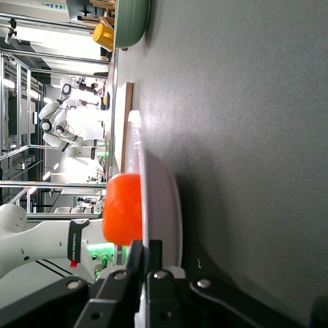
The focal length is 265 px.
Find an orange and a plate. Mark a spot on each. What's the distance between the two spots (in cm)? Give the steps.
Orange: pixel (124, 209), depth ≈ 20.6 cm
Plate: pixel (162, 197), depth ≈ 17.4 cm
Gap across the image ≈ 3.2 cm
Depth gap = 20.6 − 17.4 = 3.2 cm
Total distance = √(gap across the image² + depth gap²) = √(3.2² + 3.2²) = 4.5 cm
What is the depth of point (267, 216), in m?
0.117
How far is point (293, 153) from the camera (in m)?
0.104
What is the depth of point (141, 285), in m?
0.142
